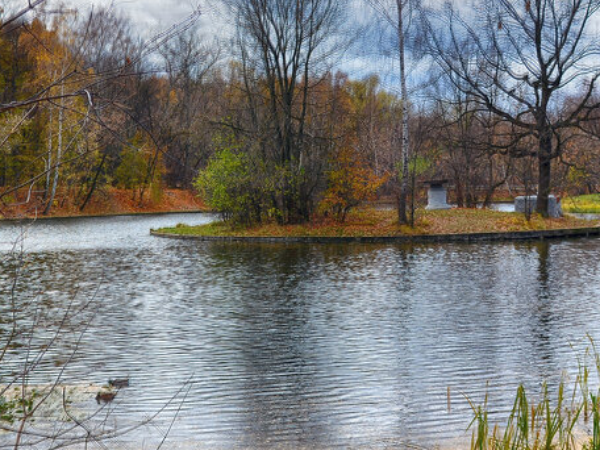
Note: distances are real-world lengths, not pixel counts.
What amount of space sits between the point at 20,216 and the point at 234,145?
31587 mm

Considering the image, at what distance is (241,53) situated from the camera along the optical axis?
34843 millimetres

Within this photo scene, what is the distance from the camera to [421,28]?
31.7m

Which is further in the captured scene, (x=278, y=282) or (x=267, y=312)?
(x=278, y=282)

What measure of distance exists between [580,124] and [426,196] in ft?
34.8

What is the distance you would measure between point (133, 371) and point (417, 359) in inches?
147

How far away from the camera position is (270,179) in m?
33.6

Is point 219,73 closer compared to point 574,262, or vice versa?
point 574,262

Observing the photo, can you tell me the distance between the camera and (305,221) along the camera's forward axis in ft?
113

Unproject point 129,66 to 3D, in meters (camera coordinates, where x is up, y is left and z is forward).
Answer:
(0.66, 0.72, 3.55)

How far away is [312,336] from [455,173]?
106 ft

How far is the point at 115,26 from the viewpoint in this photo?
1077 centimetres

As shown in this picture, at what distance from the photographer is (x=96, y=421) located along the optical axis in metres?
8.40

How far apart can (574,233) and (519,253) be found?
22.1 ft

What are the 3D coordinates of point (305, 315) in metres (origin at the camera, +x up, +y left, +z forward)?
(-1.58, -0.06, 15.27)

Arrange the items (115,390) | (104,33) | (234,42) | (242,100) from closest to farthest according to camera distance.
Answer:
(104,33), (115,390), (234,42), (242,100)

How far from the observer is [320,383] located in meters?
10.3

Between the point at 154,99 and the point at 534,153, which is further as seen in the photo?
the point at 154,99

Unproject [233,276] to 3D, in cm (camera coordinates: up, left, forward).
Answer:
(-126, 166, 2088)

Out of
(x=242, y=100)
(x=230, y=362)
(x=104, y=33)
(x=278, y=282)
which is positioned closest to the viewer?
(x=104, y=33)

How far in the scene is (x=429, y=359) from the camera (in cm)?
1162

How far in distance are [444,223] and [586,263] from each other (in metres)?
11.9

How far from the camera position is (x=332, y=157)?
1342 inches
